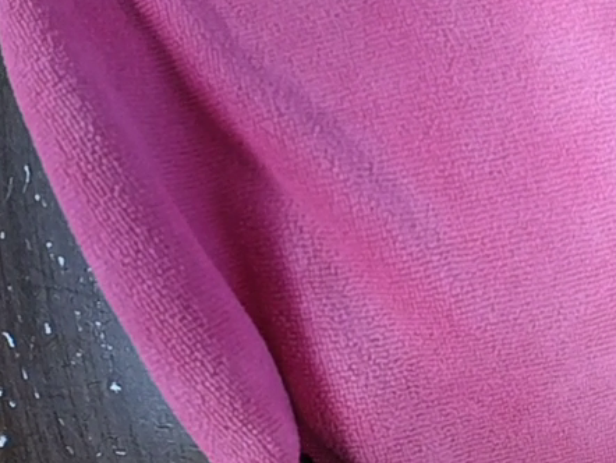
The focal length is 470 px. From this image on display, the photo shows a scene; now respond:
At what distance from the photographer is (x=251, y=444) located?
74 millimetres

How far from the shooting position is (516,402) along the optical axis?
8.5 cm

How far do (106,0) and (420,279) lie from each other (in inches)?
3.50

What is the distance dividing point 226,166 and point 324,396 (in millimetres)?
50

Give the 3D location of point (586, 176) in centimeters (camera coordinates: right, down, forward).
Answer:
(5.3, -1.0, 8.0)

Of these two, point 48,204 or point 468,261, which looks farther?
point 48,204

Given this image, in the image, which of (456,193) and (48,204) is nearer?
(456,193)

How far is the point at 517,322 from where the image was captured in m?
0.09

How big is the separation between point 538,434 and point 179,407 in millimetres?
71

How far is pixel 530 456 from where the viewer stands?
83 mm

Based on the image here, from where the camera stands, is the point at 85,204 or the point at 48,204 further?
the point at 48,204

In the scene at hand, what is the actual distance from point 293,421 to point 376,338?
23 mm

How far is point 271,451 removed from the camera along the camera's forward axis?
2.95 inches

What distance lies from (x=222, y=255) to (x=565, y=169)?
6.9cm

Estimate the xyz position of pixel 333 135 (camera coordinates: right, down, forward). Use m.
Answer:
(0.005, -0.018, 0.090)

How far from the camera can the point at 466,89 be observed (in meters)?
0.08

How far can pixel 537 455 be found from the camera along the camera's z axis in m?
0.08

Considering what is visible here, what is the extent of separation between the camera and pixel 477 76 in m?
0.08

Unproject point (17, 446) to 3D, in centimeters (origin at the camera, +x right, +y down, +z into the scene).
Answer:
(-10.5, 8.1, 13.8)

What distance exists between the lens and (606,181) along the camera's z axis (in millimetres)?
78

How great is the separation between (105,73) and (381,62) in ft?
0.18
